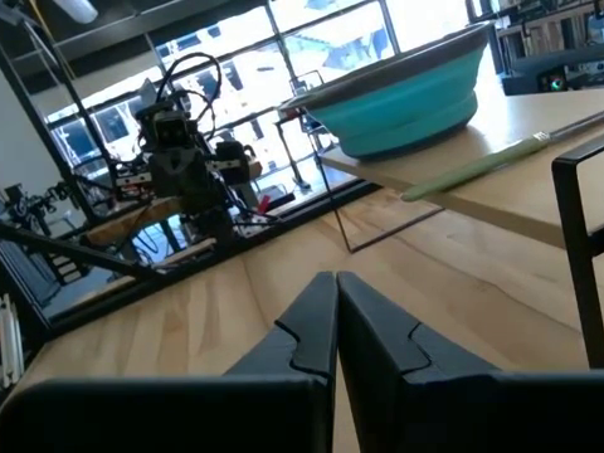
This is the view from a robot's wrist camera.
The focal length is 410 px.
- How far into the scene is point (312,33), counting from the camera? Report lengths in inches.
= 178.4
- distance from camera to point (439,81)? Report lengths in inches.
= 12.2
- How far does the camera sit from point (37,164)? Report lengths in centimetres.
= 384.1
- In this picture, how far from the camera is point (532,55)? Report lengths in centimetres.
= 364.1
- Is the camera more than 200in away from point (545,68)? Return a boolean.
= False
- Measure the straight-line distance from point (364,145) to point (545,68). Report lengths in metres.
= 3.933
